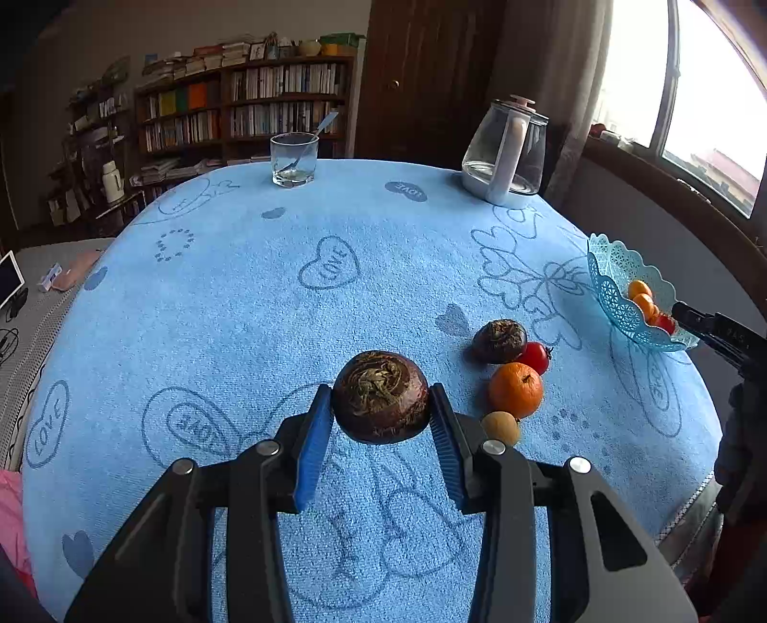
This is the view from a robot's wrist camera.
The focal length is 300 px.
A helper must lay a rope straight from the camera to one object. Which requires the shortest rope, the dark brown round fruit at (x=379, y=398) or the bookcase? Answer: The dark brown round fruit.
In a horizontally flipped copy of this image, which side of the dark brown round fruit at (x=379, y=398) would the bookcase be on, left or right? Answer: Right.
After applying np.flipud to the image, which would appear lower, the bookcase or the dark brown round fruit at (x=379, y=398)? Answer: The bookcase.
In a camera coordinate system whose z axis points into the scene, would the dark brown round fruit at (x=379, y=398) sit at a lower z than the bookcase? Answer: Yes.
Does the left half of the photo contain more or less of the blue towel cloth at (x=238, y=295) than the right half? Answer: More.
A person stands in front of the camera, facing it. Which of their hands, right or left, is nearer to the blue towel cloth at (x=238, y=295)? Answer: Right.
